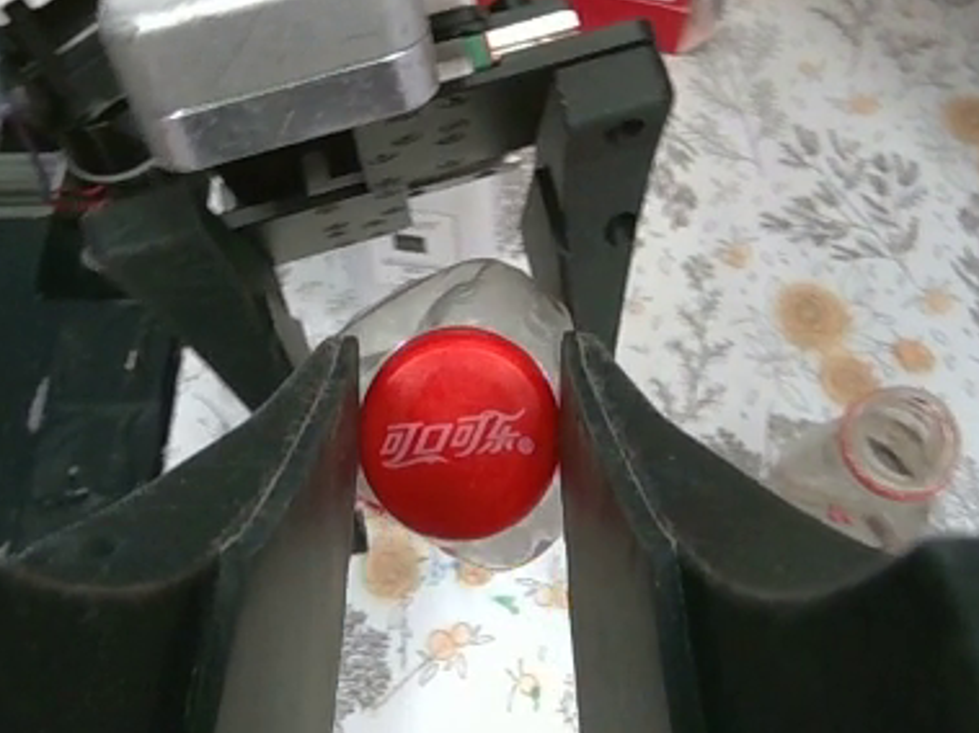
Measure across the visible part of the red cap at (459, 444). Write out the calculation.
Real size: about 2.9 cm
Edge pixels: (459, 329), (459, 540)
Size in the image = 540 - 329 = 211 px
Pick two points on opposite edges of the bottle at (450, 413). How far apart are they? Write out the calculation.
Real size: about 2.1 cm
Edge pixels: (362, 410), (558, 417)
Size in the image = sqrt((558 - 362)^2 + (417 - 410)^2) = 196 px
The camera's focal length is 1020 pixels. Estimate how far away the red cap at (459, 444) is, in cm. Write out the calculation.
Depth = focal length * real size / size in the image = 1020 * 2.9 / 211 = 14.0 cm
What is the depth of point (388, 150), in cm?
21.2
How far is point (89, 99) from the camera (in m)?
0.515
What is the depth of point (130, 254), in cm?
18.2
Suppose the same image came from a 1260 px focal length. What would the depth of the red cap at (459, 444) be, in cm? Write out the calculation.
Depth = focal length * real size / size in the image = 1260 * 2.9 / 211 = 17.3 cm
